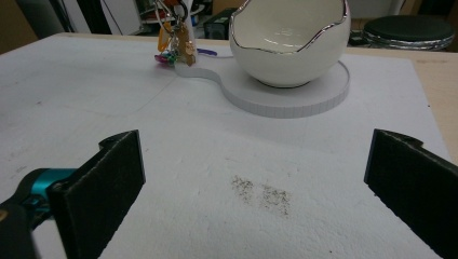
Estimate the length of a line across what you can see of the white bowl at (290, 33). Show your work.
Physical size ~ 12.2 cm
Edge pixels: (230, 43), (346, 43)
Size in pixels = 346 - 230 = 116 px
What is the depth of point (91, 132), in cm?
27.4
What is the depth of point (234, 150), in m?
0.231
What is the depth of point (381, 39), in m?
0.908
